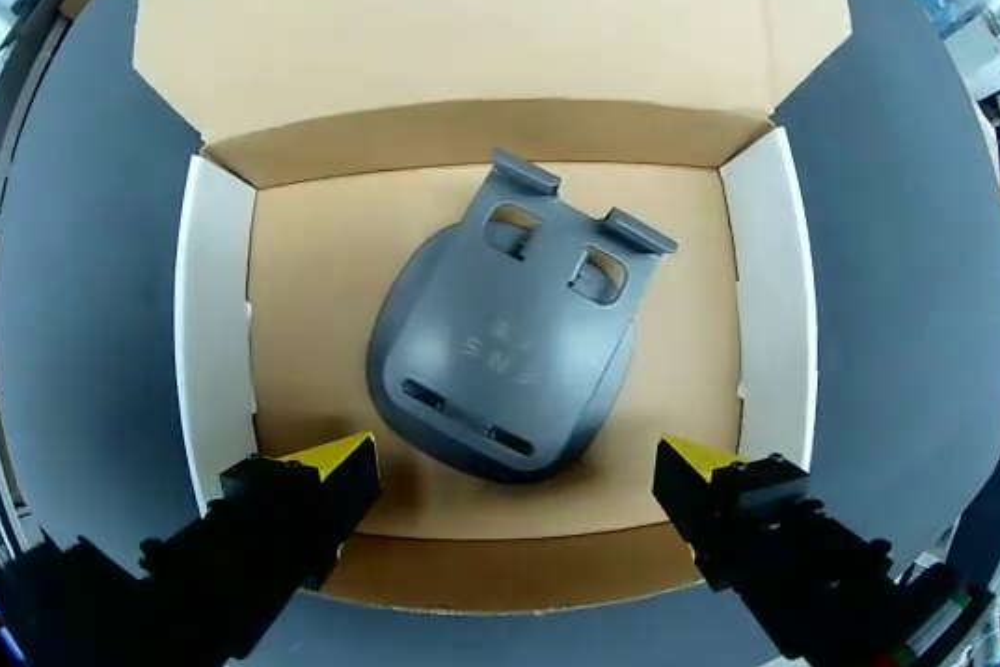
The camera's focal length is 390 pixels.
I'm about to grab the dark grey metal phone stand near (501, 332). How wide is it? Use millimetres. 79 mm.
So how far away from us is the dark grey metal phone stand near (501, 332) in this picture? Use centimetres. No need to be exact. 11 cm.
